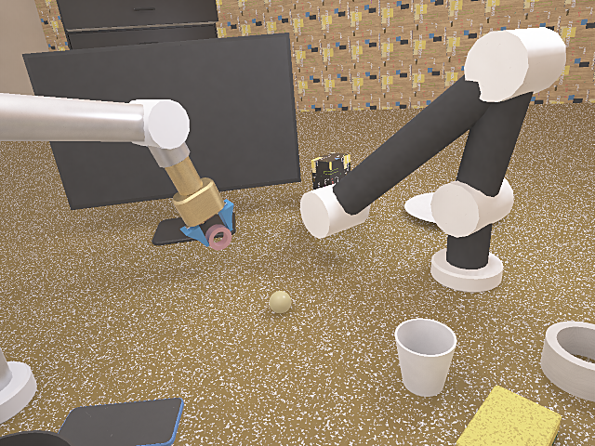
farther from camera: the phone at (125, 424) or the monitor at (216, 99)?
The monitor.
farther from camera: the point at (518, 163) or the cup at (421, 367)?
The point at (518, 163).
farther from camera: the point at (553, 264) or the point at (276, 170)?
The point at (276, 170).
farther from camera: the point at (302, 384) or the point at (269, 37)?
The point at (269, 37).
